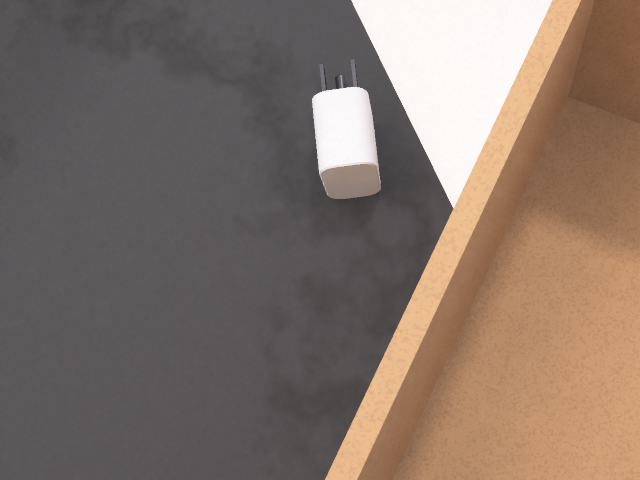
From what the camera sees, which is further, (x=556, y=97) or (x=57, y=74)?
(x=57, y=74)

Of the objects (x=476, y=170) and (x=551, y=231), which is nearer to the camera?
(x=476, y=170)

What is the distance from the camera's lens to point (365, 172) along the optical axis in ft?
1.210

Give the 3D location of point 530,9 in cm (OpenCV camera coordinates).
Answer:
(9.1, -9.9, 41.1)

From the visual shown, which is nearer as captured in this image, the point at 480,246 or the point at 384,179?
the point at 480,246

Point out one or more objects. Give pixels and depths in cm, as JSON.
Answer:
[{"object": "charger", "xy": [345, 139], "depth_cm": 36.3}]

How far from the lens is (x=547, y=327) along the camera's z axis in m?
0.368

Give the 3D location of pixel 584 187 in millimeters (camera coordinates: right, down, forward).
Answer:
(106, -21, 381)

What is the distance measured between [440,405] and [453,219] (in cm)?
12.3

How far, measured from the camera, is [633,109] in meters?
0.377

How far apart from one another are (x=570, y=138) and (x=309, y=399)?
149 millimetres

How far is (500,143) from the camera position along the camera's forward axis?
0.268 meters

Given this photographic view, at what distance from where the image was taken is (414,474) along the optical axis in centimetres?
35.9

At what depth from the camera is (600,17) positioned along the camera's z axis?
12.92 inches

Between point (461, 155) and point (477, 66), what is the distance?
0.135 feet

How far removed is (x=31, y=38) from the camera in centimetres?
43.9

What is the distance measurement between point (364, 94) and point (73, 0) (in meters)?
0.159

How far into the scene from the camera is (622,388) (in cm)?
35.8
